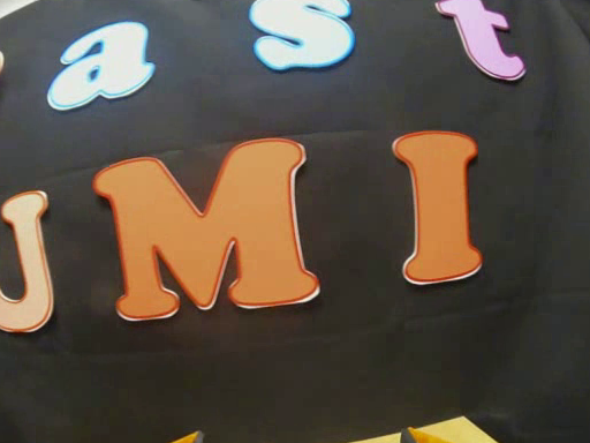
**Question:** Depth to the surface at 572,272, please.
a) 444 mm b) 637 mm
**Answer:** b)

**Question:** How far is the surface at 362,129 from me, looking through this camera?
a) 301 mm b) 1340 mm c) 635 mm
**Answer:** c)

**Question:** Camera-to-surface at 47,126 range?
a) 570 mm b) 64 mm c) 275 mm d) 133 mm
**Answer:** a)

**Question:** Give an estimate of the distance between the surface at 159,336 and the surface at 572,272.
a) 865 mm b) 454 mm
**Answer:** a)

**Question:** how far the surface at 436,194 from the surface at 48,231
a) 724 mm b) 496 mm c) 340 mm
**Answer:** a)

